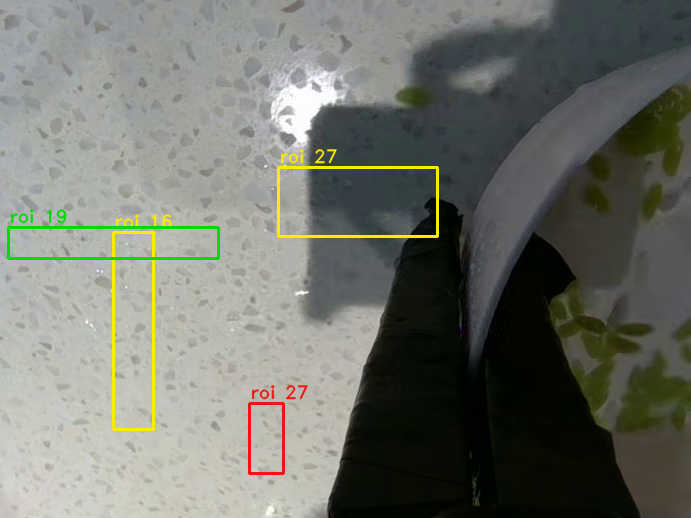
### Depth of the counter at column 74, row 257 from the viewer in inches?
Around 6.8 inches.

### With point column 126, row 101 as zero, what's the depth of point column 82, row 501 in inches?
Point column 82, row 501 sits 2.6 inches further back.

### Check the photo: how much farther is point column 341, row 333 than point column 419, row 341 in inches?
Around 3.2 inches deeper.

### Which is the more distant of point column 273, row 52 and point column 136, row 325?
Probably point column 136, row 325.

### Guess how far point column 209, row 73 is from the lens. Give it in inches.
That's 5.8 inches.

